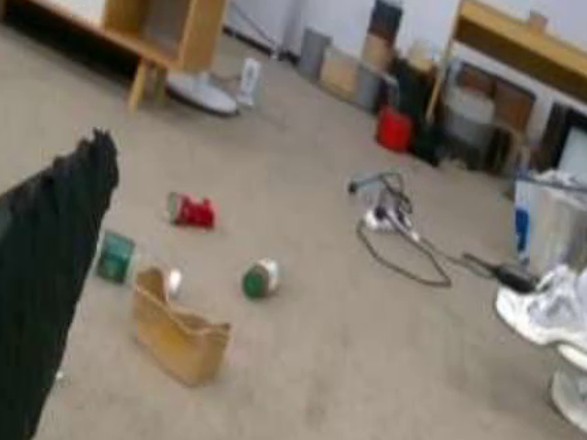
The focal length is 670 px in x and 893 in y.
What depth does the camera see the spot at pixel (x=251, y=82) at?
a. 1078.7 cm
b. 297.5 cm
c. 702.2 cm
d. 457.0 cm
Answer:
b
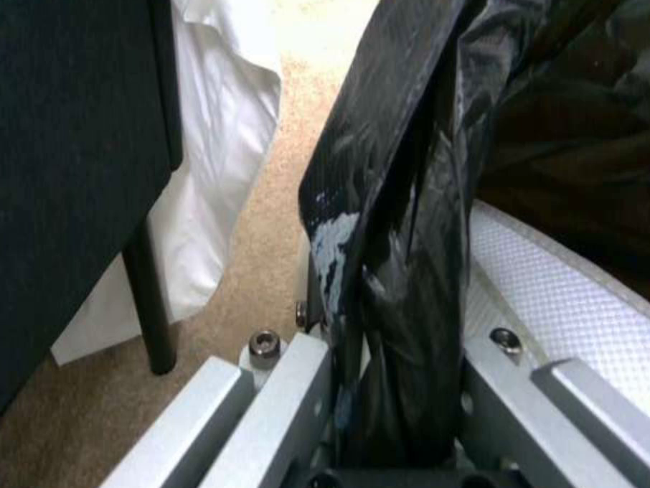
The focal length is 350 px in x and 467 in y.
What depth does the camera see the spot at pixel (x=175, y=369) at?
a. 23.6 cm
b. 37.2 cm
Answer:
b
